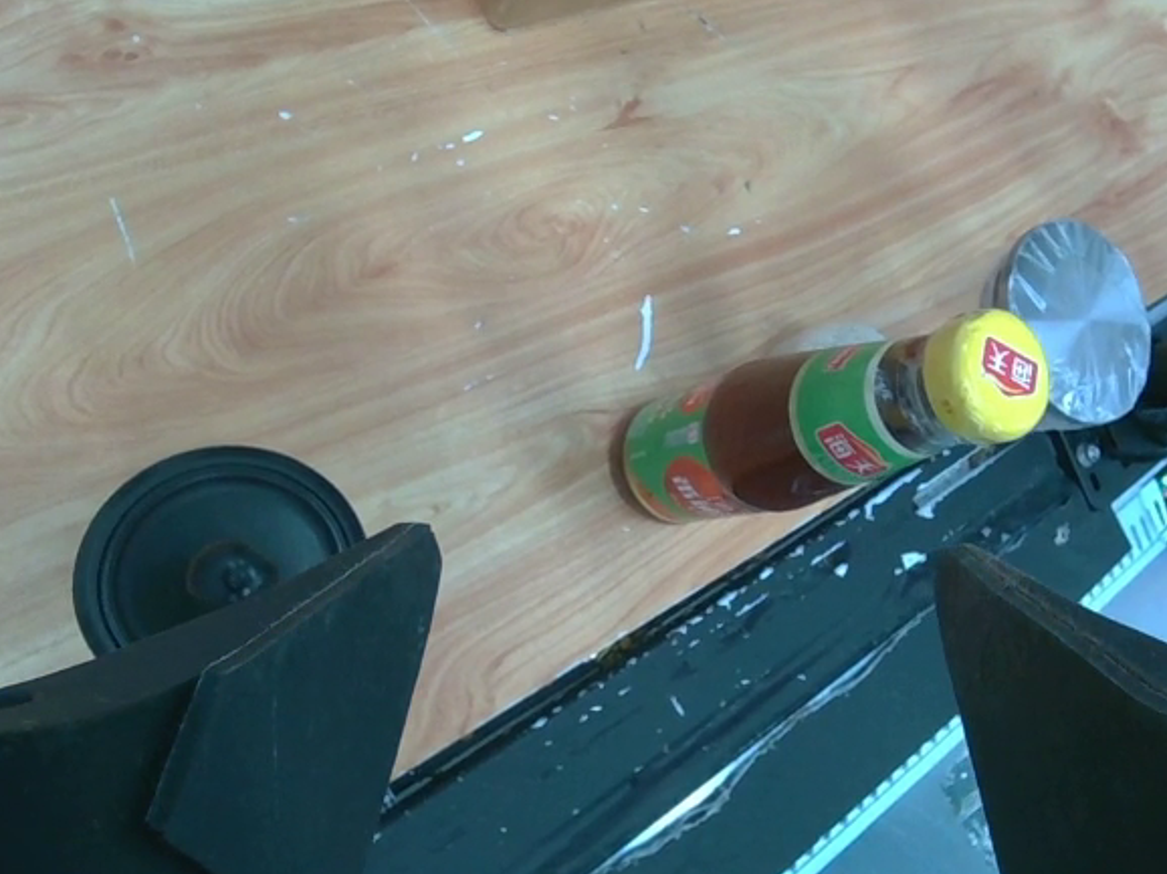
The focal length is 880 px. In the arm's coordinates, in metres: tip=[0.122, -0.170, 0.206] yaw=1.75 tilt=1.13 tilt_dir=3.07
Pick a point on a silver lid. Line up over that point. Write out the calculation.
Silver lid: pixel (1065, 279)
Where the gripper would land: (433, 586)
Gap right in the image ≈ 0.161 m
Gap up in the image ≈ 0.099 m
Image right, in the arm's axes = (cos(yaw), sin(yaw)) = (cos(1.75), sin(1.75)) = (-0.178, 0.984)
Image up, in the arm's axes = (-sin(yaw), cos(yaw)) = (-0.984, -0.178)
Move = gap right · image right + gap up · image up = 0.161 · (-0.178, 0.984) + 0.099 · (-0.984, -0.178) = (-0.126, 0.141) m
Goal = tip + move = (0.122, -0.170) + (-0.126, 0.141) = (-0.004, -0.029) m
Distance to move = √((-0.126)² + 0.141²) = 0.189 m
Lined up before the move (within 0.02 m)? 0.189 ≥ 0.02, so no
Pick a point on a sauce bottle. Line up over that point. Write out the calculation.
Sauce bottle: pixel (816, 420)
Where the gripper would land: (433, 586)
Gap right in the image ≈ 0.075 m
Gap up in the image ≈ 0.045 m
Image right, in the arm's axes = (cos(yaw), sin(yaw)) = (cos(1.75), sin(1.75)) = (-0.178, 0.984)
Image up, in the arm's axes = (-sin(yaw), cos(yaw)) = (-0.984, -0.178)
Move = gap right · image right + gap up · image up = 0.075 · (-0.178, 0.984) + 0.045 · (-0.984, -0.178) = (-0.058, 0.066) m
Goal = tip + move = (0.122, -0.170) + (-0.058, 0.066) = (0.064, -0.104) m
Distance to move = √((-0.058)² + 0.066²) = 0.088 m
Lined up before the move (within 0.02 m)? 0.088 ≥ 0.02, so no
